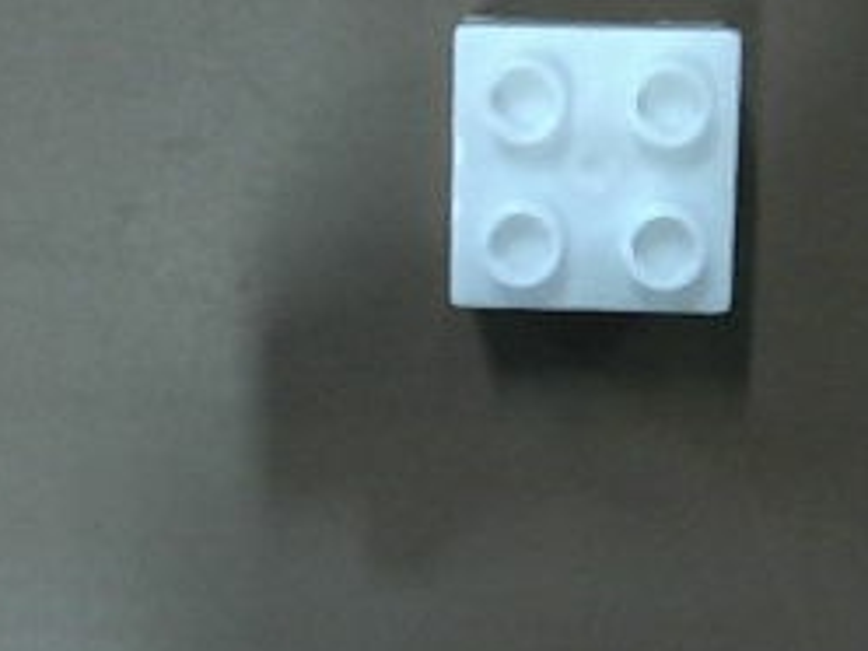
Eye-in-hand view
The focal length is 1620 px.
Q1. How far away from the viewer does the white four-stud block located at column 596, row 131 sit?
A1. ~17.6 centimeters

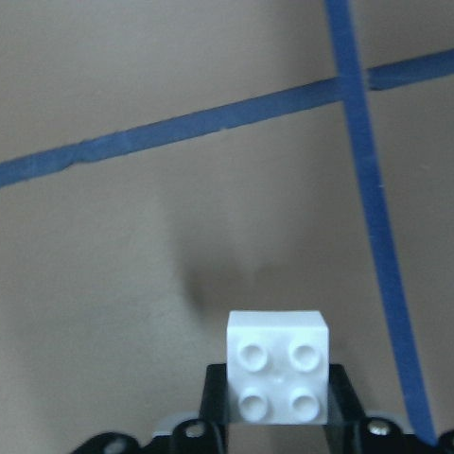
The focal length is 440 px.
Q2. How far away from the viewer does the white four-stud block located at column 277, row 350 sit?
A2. ~14.0 centimeters

